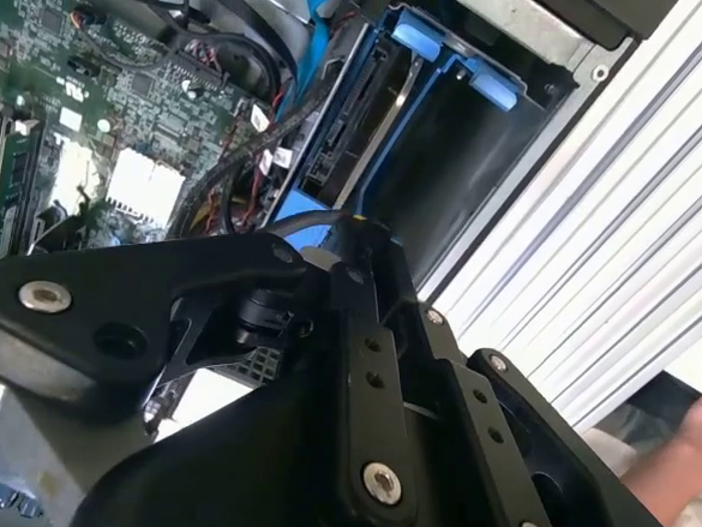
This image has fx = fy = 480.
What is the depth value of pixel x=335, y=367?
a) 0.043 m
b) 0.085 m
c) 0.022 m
b) 0.085 m
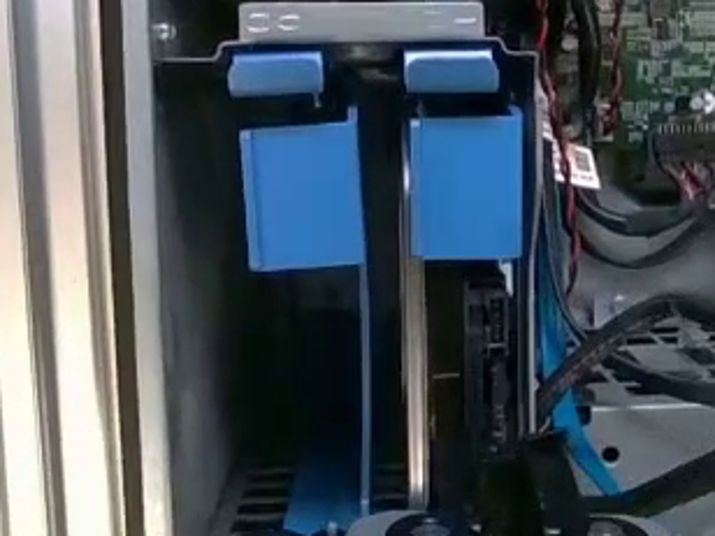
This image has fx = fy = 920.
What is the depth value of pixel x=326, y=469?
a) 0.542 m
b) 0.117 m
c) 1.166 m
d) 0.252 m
d) 0.252 m
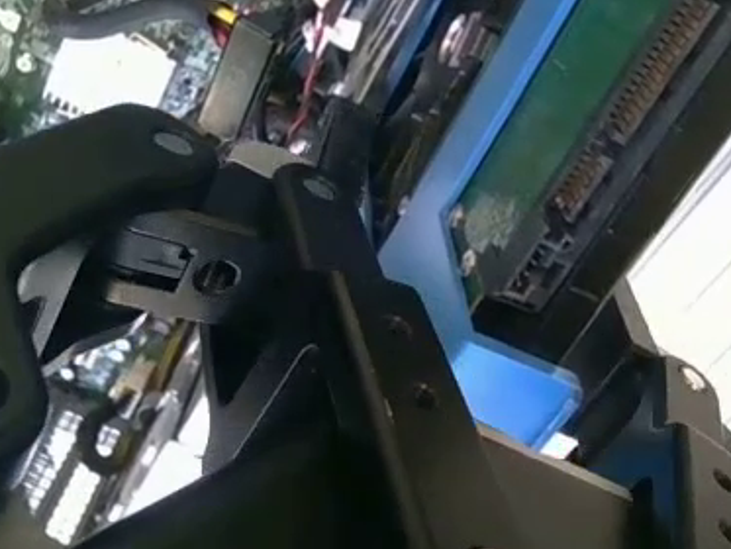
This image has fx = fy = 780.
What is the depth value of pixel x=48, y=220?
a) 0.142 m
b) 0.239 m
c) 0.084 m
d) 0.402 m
c) 0.084 m
